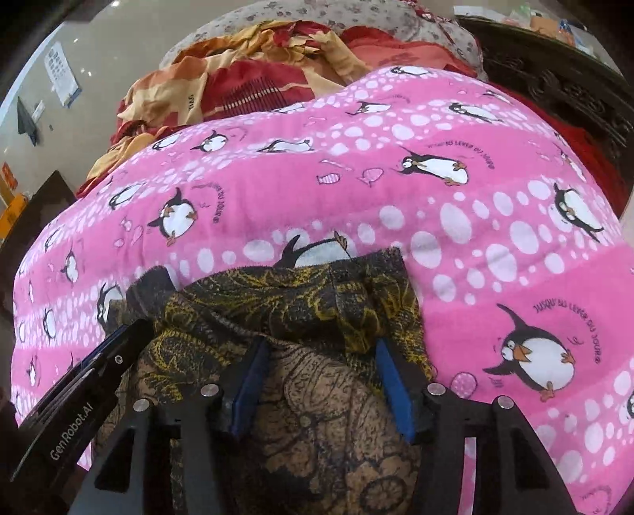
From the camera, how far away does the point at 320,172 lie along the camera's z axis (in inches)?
5.13

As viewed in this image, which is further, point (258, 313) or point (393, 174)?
point (393, 174)

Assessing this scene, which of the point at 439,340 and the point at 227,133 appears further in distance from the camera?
the point at 227,133

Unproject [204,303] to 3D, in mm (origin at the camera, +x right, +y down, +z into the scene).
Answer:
(-52, 12, 105)

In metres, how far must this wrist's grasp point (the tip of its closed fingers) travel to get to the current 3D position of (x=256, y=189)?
0.095

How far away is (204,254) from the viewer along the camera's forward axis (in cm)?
12.5

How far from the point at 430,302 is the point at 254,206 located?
4.16 inches

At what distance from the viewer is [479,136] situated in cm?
13.9

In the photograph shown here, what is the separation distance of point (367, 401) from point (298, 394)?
0.089ft

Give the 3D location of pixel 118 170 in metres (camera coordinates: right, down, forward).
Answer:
(-0.290, -0.157, 0.244)

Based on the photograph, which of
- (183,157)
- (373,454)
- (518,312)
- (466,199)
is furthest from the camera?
(183,157)

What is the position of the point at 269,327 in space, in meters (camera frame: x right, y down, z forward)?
(-0.020, 0.022, 0.103)

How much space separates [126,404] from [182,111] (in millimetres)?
578

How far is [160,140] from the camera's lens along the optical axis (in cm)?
26.7

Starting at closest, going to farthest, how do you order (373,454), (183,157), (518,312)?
1. (373,454)
2. (518,312)
3. (183,157)

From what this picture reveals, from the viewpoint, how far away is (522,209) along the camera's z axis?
106mm

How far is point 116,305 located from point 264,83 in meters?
0.534

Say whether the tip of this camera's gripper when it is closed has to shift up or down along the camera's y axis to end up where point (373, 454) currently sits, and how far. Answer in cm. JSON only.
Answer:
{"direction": "down", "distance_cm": 2.7}

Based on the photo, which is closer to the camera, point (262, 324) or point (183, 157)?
point (262, 324)

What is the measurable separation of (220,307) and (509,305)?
0.143 metres

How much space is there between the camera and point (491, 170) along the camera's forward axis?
4.80 inches

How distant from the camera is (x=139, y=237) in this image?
0.446 ft

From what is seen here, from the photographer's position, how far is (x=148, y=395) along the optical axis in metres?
0.080

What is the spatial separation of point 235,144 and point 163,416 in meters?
0.230

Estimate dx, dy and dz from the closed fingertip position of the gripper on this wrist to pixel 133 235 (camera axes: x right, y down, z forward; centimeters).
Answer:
(-13.3, -6.7, 1.0)

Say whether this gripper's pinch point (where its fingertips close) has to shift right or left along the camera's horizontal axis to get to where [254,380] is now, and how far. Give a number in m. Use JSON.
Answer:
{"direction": "left", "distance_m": 0.024}

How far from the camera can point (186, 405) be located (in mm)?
62
